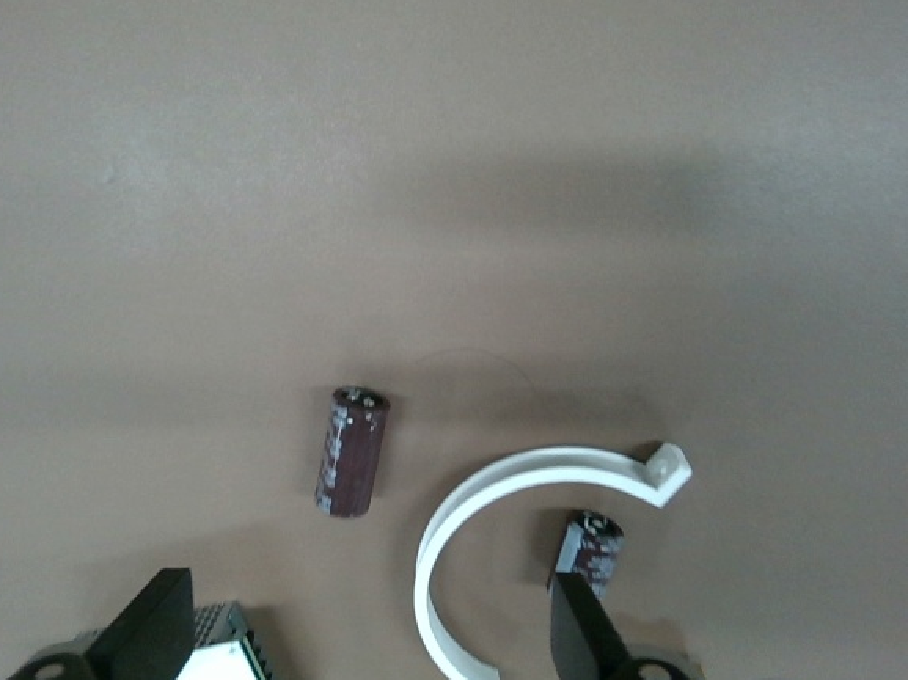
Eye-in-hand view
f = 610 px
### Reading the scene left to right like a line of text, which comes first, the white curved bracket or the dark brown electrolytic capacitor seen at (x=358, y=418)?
the dark brown electrolytic capacitor

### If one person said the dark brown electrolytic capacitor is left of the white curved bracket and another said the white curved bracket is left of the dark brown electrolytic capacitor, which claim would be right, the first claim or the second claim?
the first claim

